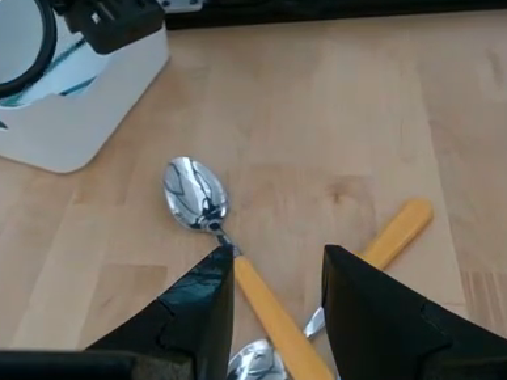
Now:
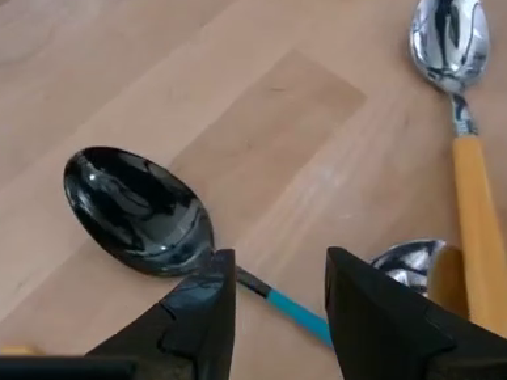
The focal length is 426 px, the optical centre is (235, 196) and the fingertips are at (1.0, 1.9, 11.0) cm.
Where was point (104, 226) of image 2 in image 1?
out of view
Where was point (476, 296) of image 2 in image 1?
[288, 355]
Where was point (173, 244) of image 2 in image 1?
out of view
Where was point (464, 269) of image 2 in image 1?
[277, 346]
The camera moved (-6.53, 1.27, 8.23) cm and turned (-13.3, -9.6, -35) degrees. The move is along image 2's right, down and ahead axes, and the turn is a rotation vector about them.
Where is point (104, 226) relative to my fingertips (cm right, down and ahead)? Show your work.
In image 1: out of view, so can't triangulate
Estimated depth: about 15.8 cm
Right of the camera = (x - centre x) * depth / focal length = (104 - 235) * 15.8 / 426 = -4.9 cm
Down from the camera = (y - centre y) * depth / focal length = (226 - 196) * 15.8 / 426 = 1.1 cm
From the fingertips = (right, down, depth) - fingertips = (-4.9, 1.1, 15.8) - (1.0, 1.9, 11.0) = (-5.9, -0.8, 4.8) cm
Between the fingers? no
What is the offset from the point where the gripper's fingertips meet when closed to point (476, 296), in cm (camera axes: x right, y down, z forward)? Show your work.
In image 1: (288, 355)
Lens distortion: small
With the camera's turn undone = (288, 355) rotated by (13.3, 9.6, 35) degrees = (284, 279)
Shift in x = 284 - 476 = -192 px
Pixels from centre = 284 - 235 = 49 px
Depth = (focal length * move right - pixels from centre * move ahead) / shift = (426 * (-6.53) - 49 * 8.23) / (-192) = (-2781.78 - 403.27) / (-192) = -3185.05 / (-192) = 16.6 cm
Right of the camera = (x - centre x) * depth / focal length = (476 - 235) * 16.6 / 426 = 9.4 cm
Down from the camera = (y - centre y) * depth / focal length = (296 - 196) * 16.6 / 426 = 3.9 cm
From the fingertips = (right, down, depth) - fingertips = (9.4, 3.9, 16.6) - (1.0, 1.9, 11.0) = (8.4, 2.0, 5.6) cm
Between the fingers? no
